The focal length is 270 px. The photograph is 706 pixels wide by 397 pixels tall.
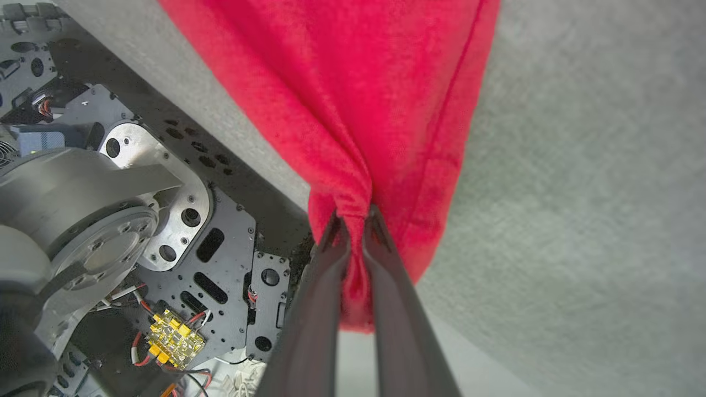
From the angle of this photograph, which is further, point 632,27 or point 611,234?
point 611,234

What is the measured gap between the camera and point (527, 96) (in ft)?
0.29

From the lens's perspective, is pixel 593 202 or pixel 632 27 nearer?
pixel 632 27

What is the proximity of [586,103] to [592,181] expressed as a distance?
28 mm

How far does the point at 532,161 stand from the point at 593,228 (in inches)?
1.38

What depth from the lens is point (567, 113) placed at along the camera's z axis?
89mm

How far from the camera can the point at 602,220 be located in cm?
9.6

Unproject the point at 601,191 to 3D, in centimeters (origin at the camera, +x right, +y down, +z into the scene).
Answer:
(9.0, -0.2, 9.4)

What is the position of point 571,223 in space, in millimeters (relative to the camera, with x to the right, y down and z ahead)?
(84, 10, 100)

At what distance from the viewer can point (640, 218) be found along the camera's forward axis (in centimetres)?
9.2

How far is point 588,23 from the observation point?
0.249 ft

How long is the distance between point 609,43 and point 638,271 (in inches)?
3.28

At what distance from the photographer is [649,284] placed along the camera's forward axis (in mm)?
96

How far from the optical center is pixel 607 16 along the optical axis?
0.242 ft

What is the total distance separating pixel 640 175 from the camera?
8.8 centimetres

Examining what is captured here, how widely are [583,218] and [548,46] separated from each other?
63 millimetres

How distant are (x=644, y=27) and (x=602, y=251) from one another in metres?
0.08

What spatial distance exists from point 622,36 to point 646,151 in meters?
0.04

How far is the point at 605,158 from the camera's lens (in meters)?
0.09

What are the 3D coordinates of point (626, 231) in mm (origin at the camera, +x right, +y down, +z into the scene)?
(101, 13, 95)
